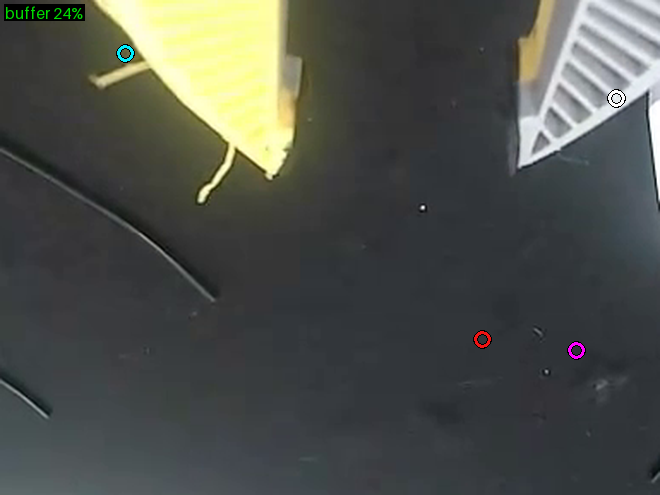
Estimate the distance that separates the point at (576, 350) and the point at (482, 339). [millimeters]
36
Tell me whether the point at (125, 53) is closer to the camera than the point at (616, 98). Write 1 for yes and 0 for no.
0
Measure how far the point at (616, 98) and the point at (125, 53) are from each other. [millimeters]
205
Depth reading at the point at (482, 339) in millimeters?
291
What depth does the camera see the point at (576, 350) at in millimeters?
277
